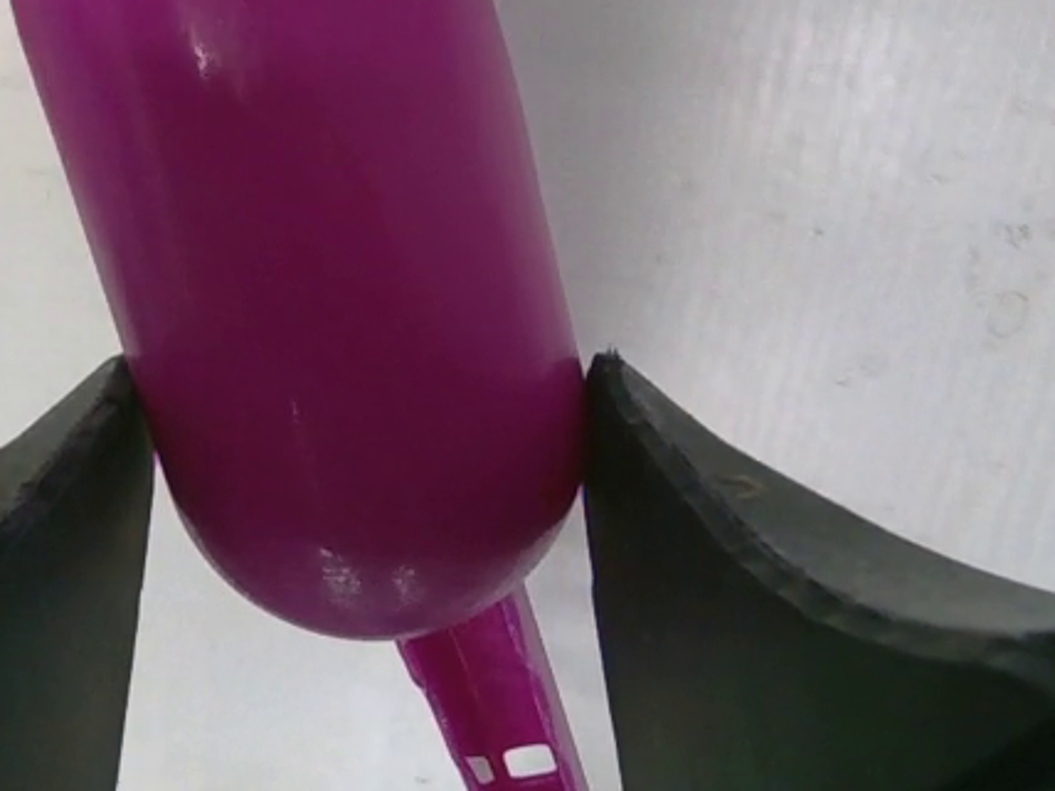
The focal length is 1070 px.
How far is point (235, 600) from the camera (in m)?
0.295
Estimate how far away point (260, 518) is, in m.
0.123
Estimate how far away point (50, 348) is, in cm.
28.3
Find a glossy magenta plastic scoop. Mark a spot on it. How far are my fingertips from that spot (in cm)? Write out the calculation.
Where the fingertips would meet: pixel (374, 381), depth ≈ 14.9 cm
Glossy magenta plastic scoop: pixel (255, 11), depth ≈ 10.6 cm
Ahead = object depth - fingertip depth = 10.6 - 14.9 = -4.3 cm
Right of the fingertips ≈ -1.2 cm
Down from the fingertips ≈ -4.2 cm
Straight-line distance = sqrt(ahead^2 + right^2 + down^2) = sqrt((-4.3)^2 + (-1.2)^2 + (-4.2)^2) = 6.1 cm
